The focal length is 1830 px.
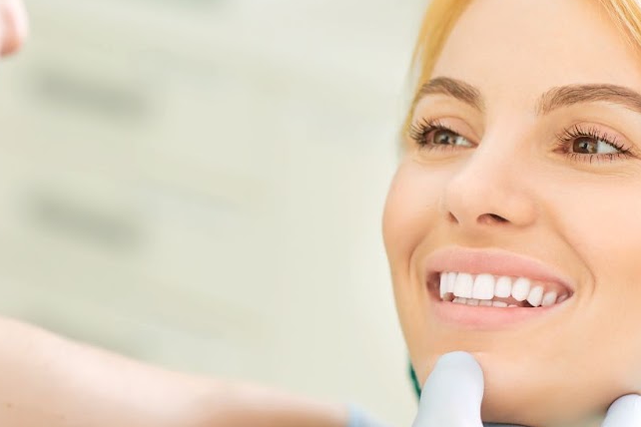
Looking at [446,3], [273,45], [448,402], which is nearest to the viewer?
[448,402]

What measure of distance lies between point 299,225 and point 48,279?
0.65 meters

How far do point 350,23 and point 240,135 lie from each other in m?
0.30

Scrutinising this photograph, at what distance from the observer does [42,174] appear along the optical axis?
343 centimetres

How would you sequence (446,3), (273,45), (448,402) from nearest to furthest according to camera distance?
(448,402)
(446,3)
(273,45)

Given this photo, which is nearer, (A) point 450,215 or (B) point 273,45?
(A) point 450,215

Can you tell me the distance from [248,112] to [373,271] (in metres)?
0.35

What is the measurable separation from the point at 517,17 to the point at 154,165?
185 cm

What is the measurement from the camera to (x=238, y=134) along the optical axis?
10.2ft

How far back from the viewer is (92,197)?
336 centimetres

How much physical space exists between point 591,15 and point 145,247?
1.97 m

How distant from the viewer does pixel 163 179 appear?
10.7 ft

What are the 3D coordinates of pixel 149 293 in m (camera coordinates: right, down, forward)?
(-0.31, 0.15, 3.35)

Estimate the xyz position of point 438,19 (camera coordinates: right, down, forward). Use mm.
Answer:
(102, -167, 1586)

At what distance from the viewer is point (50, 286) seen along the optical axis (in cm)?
349

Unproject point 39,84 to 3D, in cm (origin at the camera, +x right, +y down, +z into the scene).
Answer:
(-52, -24, 337)

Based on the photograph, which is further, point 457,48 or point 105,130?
point 105,130

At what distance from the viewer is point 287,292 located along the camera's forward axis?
10.3ft

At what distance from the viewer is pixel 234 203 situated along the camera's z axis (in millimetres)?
3169

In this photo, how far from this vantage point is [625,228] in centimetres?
138

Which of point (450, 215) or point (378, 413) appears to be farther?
point (378, 413)

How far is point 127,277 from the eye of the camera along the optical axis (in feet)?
11.0

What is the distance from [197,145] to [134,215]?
22cm
